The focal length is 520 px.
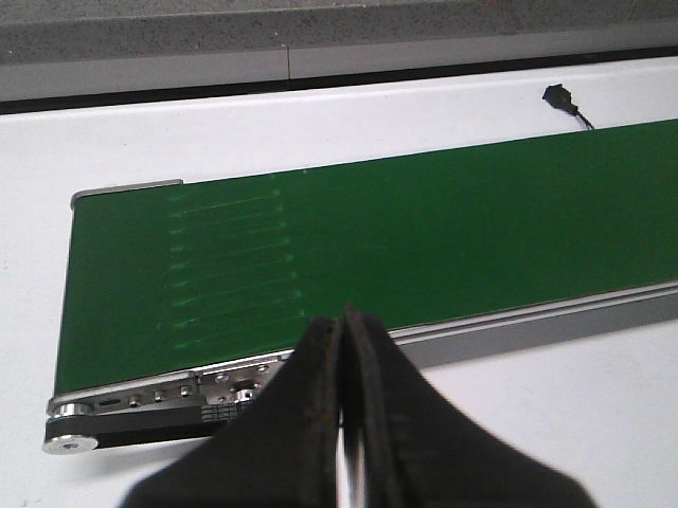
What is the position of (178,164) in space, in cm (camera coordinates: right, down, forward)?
(-15.3, -6.3, 49.5)

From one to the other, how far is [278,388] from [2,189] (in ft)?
1.593

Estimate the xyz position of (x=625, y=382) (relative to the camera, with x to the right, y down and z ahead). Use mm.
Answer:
(208, 111, 382)

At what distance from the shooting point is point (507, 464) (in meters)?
0.062

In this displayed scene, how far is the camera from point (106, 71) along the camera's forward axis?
515 mm

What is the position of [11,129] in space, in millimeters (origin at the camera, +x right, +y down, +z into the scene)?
(-322, -99, 514)

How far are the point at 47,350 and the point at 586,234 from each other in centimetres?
39.8

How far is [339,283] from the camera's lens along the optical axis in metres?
0.345

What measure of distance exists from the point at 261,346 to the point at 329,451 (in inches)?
9.98

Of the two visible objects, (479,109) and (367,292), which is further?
(479,109)

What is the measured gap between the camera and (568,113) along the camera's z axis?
56.2cm

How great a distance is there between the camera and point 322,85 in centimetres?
57.6

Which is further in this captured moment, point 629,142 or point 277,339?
point 629,142

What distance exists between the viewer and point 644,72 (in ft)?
2.016

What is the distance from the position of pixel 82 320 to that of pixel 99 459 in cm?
9.4

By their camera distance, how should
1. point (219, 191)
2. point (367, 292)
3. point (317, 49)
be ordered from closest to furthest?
point (367, 292) → point (219, 191) → point (317, 49)

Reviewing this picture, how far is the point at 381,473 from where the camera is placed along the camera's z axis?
0.218ft

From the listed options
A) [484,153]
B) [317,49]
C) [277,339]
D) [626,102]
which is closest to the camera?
[277,339]

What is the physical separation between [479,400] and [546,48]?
42.1 cm

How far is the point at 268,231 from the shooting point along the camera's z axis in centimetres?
36.9

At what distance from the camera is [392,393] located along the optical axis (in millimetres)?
81

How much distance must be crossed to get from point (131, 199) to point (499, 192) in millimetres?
274

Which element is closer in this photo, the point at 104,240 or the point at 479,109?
the point at 104,240
